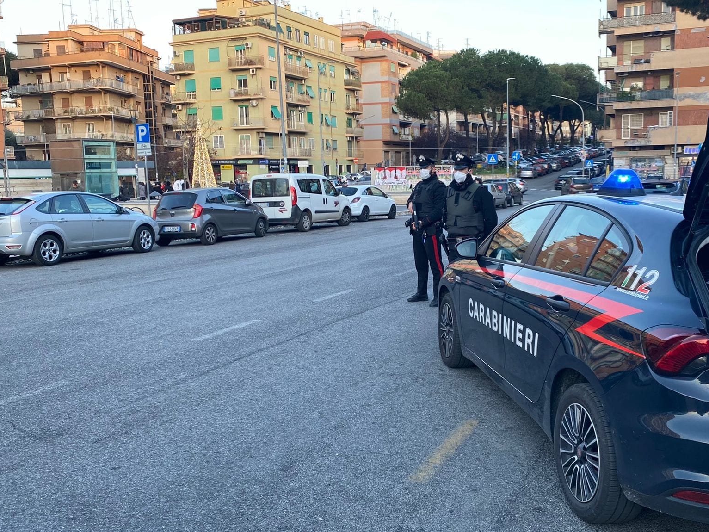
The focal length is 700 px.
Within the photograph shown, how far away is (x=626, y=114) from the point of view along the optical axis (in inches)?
2525

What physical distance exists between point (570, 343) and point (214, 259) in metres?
13.1

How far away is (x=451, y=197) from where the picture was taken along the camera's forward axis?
8353mm

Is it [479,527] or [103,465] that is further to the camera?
[103,465]

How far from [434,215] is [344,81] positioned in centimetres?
7284

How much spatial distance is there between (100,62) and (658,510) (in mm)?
74006

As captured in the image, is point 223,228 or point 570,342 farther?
point 223,228

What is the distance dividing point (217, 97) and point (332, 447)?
6730cm

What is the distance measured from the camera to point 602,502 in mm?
3262

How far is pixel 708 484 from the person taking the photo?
110 inches

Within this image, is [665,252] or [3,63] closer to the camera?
[665,252]

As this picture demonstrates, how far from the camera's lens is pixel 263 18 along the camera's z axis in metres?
68.3

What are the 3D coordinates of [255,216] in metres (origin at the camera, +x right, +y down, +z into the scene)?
(-3.01, -1.52, 21.68)

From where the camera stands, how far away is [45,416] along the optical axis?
525cm

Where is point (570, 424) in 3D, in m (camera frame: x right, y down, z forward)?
(1.11, 0.81, 3.55)

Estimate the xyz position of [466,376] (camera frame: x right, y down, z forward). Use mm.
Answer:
(966, 946, 6001)

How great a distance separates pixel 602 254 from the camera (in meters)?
3.72

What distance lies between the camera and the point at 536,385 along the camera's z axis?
13.1 feet

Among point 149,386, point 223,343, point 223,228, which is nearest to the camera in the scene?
point 149,386

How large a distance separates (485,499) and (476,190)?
16.2ft

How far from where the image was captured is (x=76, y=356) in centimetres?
704

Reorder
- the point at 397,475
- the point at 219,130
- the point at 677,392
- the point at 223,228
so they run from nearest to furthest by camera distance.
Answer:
the point at 677,392, the point at 397,475, the point at 223,228, the point at 219,130

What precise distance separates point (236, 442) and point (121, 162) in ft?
158
